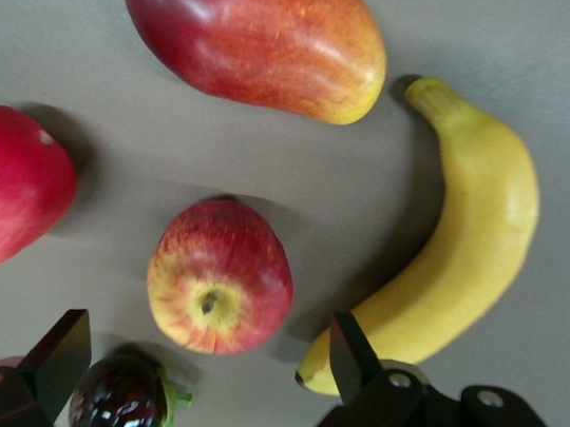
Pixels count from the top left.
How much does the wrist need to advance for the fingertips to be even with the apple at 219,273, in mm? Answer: 20 millimetres
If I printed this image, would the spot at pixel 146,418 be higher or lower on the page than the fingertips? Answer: lower
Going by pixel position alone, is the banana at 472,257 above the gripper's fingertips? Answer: yes
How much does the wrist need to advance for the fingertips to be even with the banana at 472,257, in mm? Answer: 40 millimetres
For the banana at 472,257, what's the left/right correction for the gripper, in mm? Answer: right: 128 millimetres
